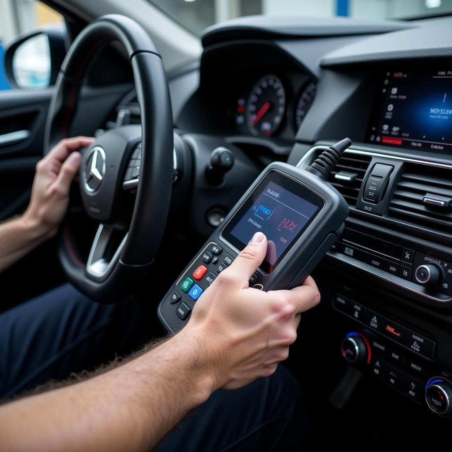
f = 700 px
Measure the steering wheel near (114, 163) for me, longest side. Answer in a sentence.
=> I make the steering wheel near (114, 163) about 0.345 meters.
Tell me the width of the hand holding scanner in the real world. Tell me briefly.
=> 0.110 meters or so.
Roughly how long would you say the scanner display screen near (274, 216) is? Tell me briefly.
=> 0.100 meters.
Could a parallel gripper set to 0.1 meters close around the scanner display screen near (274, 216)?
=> yes
